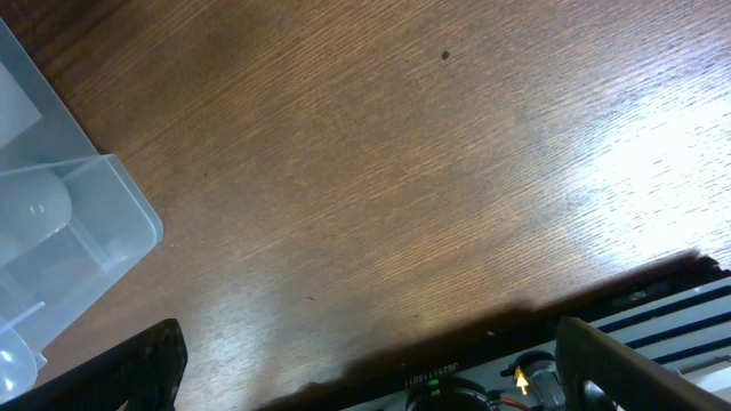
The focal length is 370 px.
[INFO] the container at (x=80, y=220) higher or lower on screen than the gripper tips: Higher.
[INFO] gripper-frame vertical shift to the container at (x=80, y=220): Down by 6.2 centimetres.
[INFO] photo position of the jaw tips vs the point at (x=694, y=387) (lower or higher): Higher.
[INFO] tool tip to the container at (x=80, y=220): 29.8 centimetres.
